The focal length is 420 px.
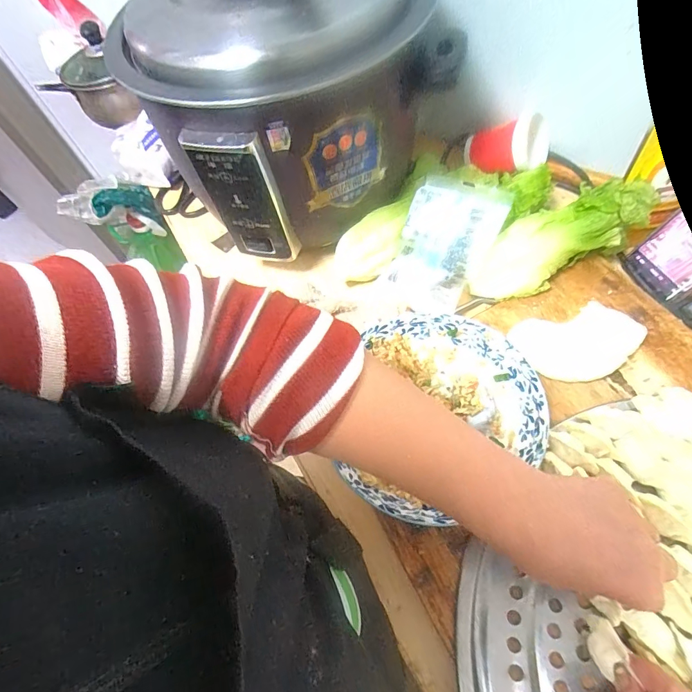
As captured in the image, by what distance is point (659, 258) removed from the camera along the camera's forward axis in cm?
46.6

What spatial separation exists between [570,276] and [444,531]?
1.040ft

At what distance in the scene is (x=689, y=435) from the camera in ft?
1.169

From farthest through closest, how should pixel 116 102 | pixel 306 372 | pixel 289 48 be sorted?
pixel 116 102 > pixel 289 48 > pixel 306 372

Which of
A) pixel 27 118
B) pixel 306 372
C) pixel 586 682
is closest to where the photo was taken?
pixel 306 372

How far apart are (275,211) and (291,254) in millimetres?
67

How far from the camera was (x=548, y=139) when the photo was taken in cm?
54.8

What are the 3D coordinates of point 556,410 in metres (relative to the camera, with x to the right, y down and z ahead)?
(0.205, 0.063, 0.408)

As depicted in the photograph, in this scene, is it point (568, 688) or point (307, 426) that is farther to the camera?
point (568, 688)

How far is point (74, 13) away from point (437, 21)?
70.8 centimetres

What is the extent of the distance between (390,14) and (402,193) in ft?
0.642

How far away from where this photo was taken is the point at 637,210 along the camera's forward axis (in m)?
0.439

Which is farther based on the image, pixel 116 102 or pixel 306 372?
pixel 116 102

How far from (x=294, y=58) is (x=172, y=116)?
125 millimetres

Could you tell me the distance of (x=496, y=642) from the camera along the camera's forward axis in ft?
1.047

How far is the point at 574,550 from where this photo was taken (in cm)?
24.3

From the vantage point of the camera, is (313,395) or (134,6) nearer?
(313,395)

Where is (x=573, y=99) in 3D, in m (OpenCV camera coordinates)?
(0.274, -0.297, 0.504)

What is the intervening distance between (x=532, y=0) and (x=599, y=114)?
0.505 ft

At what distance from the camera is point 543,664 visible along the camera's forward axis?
0.309 metres

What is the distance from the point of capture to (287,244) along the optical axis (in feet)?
1.638

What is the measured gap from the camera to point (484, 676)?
0.311 m

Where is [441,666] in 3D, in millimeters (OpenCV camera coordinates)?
(77, 258, 336)
